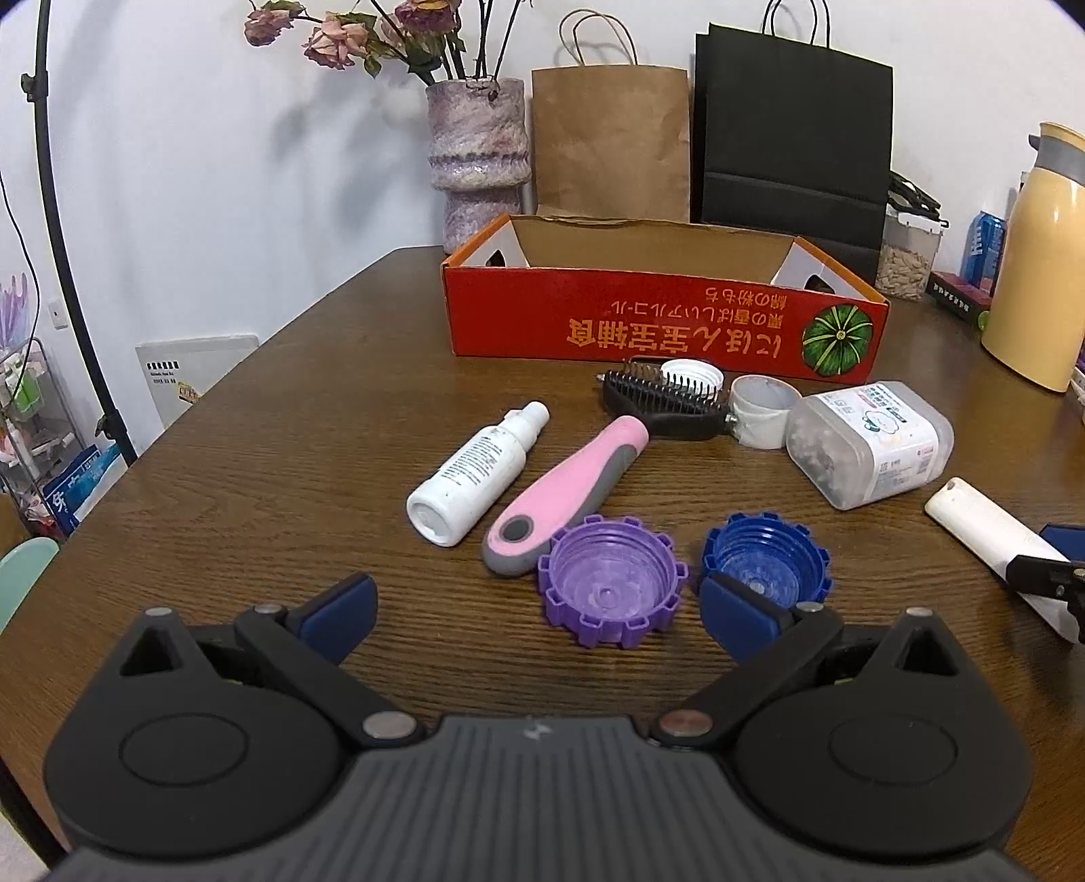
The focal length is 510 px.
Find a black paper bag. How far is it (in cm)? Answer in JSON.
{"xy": [793, 123], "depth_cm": 45.5}
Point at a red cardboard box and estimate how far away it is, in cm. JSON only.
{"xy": [747, 301], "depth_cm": 30.9}
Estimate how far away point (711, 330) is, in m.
0.328
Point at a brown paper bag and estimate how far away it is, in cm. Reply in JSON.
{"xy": [608, 127], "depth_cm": 54.1}
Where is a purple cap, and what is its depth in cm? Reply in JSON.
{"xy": [612, 580], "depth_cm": 18.2}
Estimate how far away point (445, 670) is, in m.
0.167
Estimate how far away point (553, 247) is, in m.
0.523
